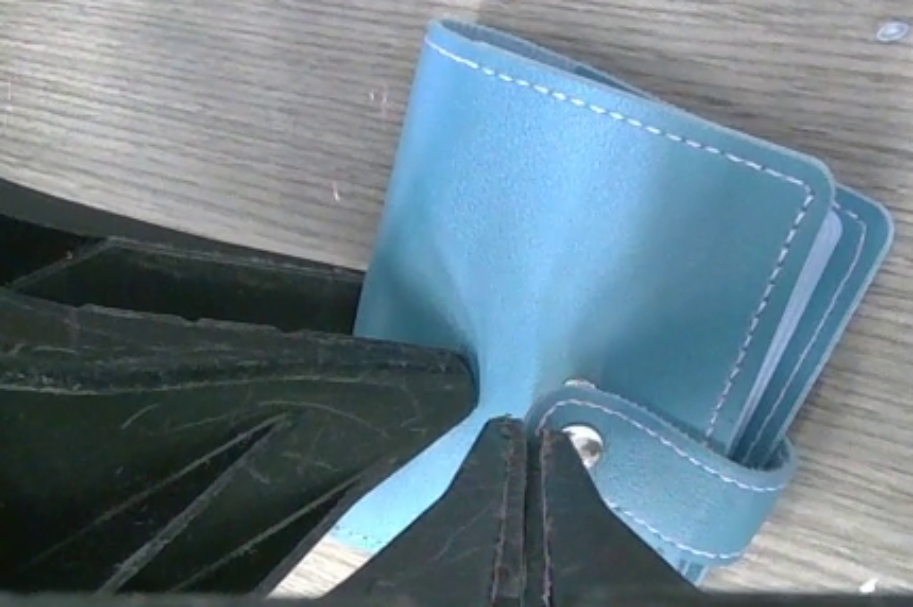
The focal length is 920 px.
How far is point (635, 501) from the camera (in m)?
0.152
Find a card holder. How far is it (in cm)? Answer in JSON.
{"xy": [618, 249], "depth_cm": 14.2}
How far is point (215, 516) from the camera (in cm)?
14.2
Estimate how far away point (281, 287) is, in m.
0.162
